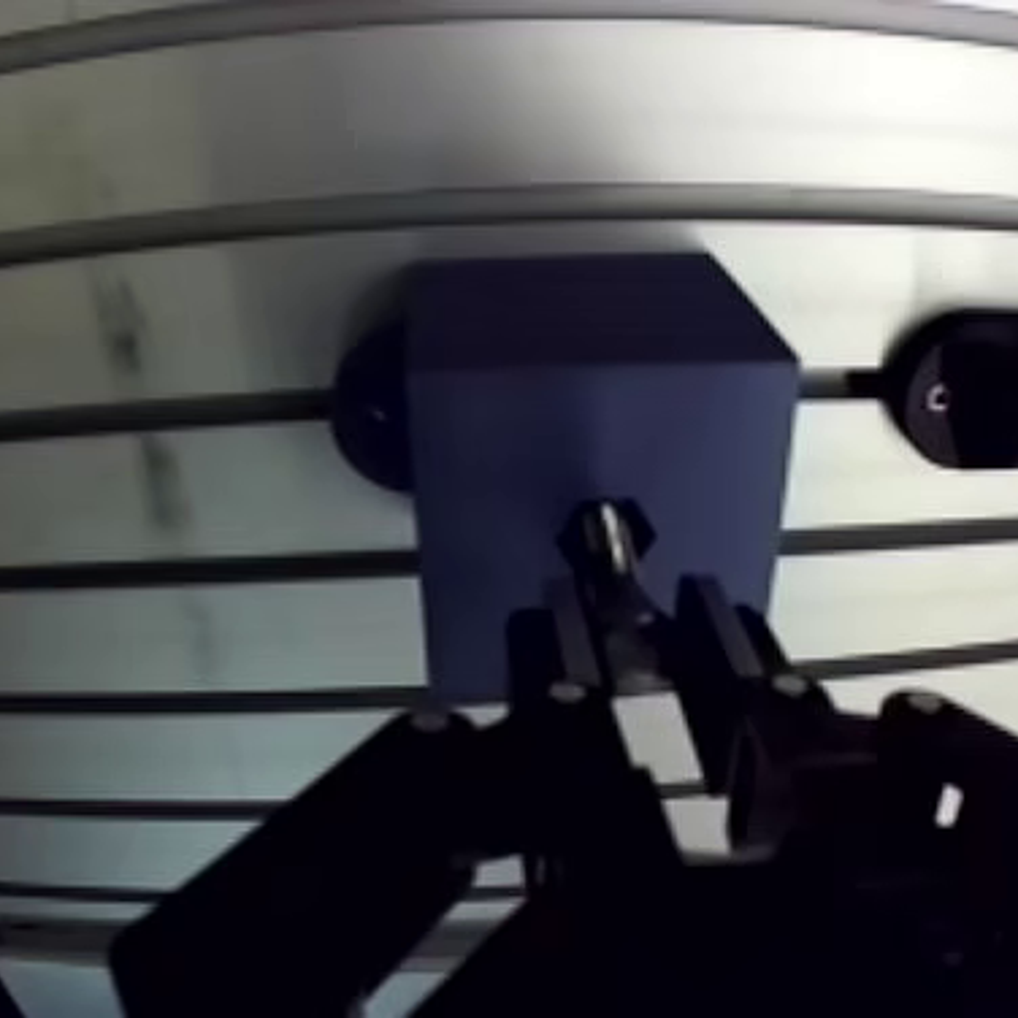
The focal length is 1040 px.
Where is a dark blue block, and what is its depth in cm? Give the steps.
Pixel: (594, 407)
Edge pixels: (414, 483), (782, 468)
Apparent span = sqrt((782 - 414)^2 + (483 - 468)^2) = 368 px
Actual span ≈ 7.2 cm
Depth = focal length * actual span / apparent span = 1040 * 7.2 / 368 = 20.3 cm
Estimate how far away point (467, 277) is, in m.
0.233
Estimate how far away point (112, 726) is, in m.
0.326
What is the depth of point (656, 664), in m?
0.173
